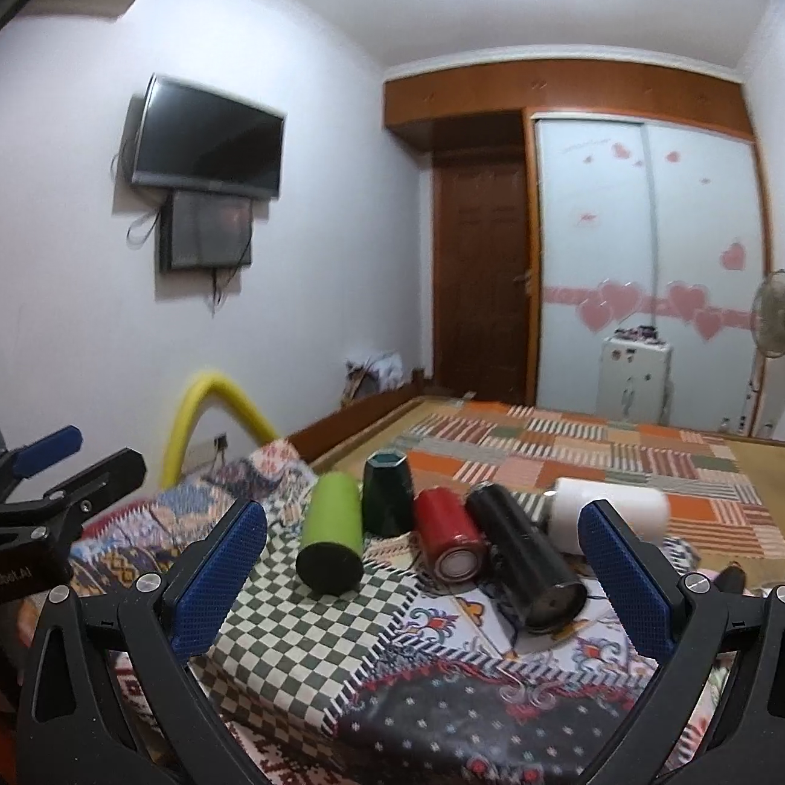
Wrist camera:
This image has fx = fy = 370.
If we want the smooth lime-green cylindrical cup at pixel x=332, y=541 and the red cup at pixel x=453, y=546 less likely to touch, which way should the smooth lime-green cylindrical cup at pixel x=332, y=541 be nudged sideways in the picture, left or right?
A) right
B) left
B) left
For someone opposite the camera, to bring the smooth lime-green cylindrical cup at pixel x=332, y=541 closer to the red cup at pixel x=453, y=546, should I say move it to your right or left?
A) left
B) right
A) left
